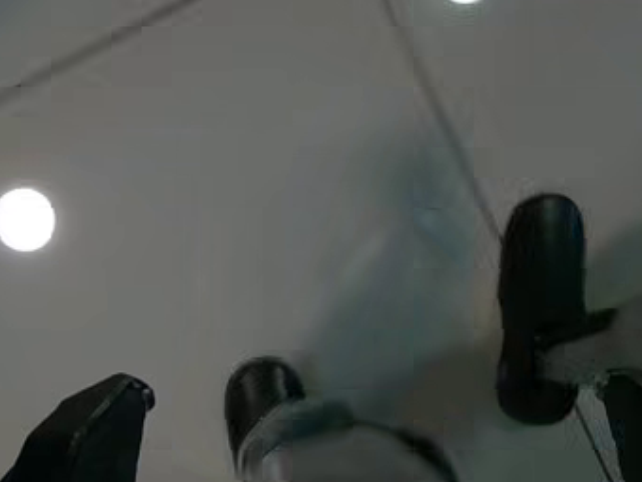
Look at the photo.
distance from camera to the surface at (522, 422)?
0.585 m.
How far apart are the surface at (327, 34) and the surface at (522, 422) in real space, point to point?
0.324 m.
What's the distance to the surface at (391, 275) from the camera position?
0.575 m.
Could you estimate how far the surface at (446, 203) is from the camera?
0.578 m.
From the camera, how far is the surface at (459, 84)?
0.576 m.
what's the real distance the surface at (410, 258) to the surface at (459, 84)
0.132 m.
